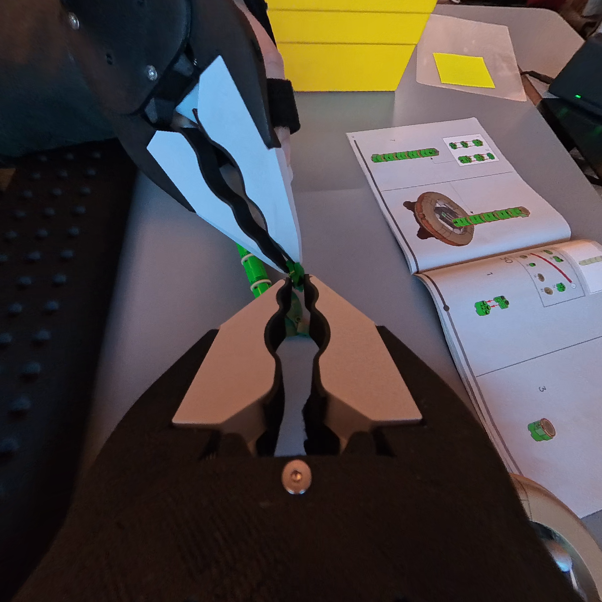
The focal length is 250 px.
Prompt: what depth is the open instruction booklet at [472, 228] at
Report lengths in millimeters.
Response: 250

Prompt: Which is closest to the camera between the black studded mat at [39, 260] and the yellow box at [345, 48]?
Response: black studded mat

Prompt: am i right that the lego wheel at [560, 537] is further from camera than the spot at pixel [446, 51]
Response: nope

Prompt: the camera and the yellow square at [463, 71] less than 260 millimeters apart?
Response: nope

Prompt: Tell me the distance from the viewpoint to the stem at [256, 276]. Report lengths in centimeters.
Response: 20.4

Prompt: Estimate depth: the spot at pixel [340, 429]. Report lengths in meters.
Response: 0.071

